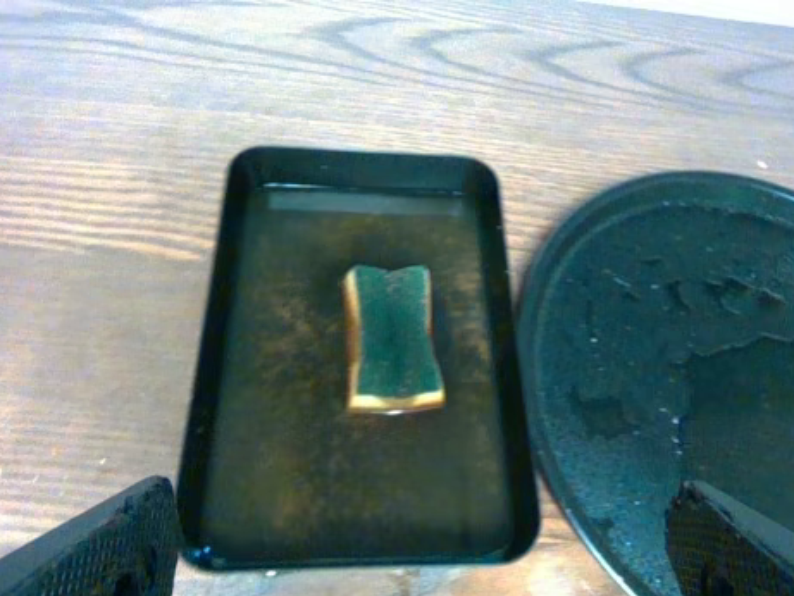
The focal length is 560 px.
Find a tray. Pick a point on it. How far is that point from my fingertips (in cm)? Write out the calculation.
Where the fingertips would meet: at (419, 508), depth ≈ 9.5 cm
Tray: at (322, 488), depth ≈ 31.9 cm
Ahead = object depth - fingertip depth = 31.9 - 9.5 = 22.4 cm
Right of the fingertips ≈ -5.7 cm
Down from the fingertips ≈ 6.7 cm
Distance = √(ahead² + right² + down²) = √(22.4² + (-5.7)² + 6.7²) = 24.1 cm
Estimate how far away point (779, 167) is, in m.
0.489
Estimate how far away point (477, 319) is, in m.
0.381
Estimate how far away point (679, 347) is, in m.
0.391
